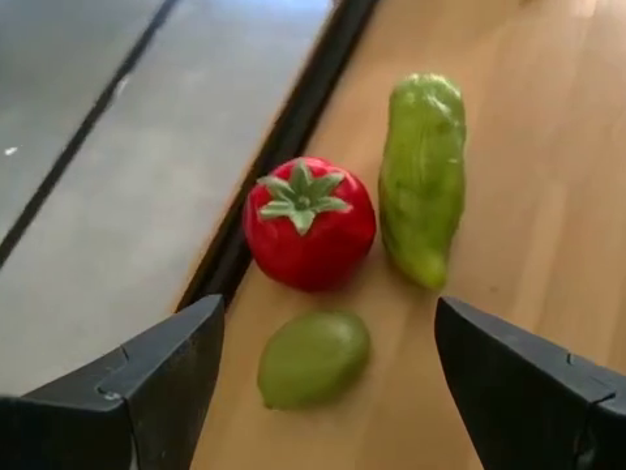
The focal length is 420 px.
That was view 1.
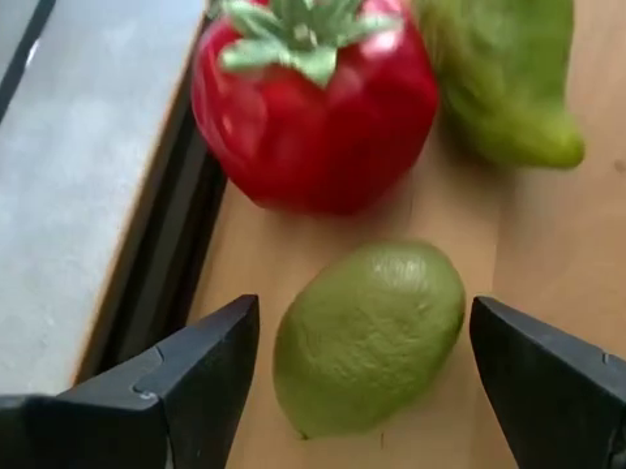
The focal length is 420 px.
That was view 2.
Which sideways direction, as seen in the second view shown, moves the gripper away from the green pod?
left
